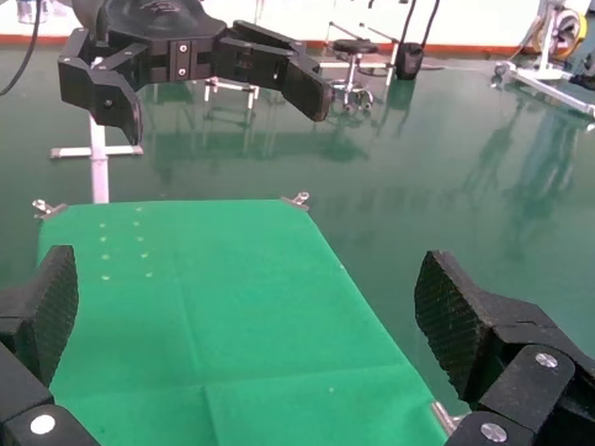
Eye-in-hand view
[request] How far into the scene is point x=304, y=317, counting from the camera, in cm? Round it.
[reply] roughly 95 centimeters
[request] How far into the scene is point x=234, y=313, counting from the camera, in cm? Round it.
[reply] roughly 94 centimeters
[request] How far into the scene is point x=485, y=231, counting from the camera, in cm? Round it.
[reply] roughly 275 centimeters
